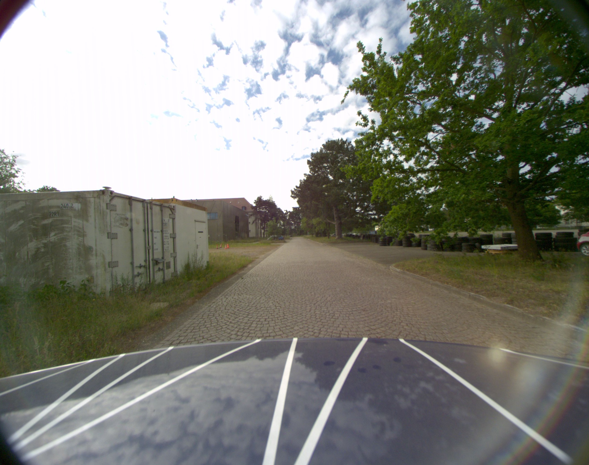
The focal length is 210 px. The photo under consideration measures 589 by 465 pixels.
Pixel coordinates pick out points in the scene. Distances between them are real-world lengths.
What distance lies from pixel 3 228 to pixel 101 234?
2135 mm

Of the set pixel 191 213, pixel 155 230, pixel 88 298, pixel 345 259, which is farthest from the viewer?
pixel 345 259

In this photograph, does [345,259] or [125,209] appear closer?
[125,209]

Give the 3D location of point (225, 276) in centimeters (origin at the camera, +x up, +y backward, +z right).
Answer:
(-159, -788, -265)

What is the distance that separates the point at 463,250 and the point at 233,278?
1440 cm

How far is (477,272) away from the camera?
642 centimetres

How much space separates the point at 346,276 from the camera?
8.05m

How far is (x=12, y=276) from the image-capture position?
14.6ft

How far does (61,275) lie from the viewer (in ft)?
14.5

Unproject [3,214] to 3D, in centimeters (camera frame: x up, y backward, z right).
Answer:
(44, -444, -627)

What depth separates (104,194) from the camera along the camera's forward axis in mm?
4452

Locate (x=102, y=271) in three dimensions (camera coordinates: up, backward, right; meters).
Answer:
(-0.78, -4.42, -4.12)

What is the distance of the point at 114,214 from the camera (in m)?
4.74

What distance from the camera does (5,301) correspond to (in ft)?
12.8

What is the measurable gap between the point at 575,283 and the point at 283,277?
774 cm

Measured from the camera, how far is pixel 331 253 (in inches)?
666

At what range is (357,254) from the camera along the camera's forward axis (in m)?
15.5

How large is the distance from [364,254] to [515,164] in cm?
1011

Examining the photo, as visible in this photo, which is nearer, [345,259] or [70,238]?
[70,238]

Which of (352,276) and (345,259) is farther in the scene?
(345,259)

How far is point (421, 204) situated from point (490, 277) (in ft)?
12.2

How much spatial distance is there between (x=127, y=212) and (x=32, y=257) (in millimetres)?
1938

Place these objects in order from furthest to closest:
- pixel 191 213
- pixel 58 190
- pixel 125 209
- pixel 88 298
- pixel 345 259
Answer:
pixel 58 190, pixel 345 259, pixel 191 213, pixel 125 209, pixel 88 298
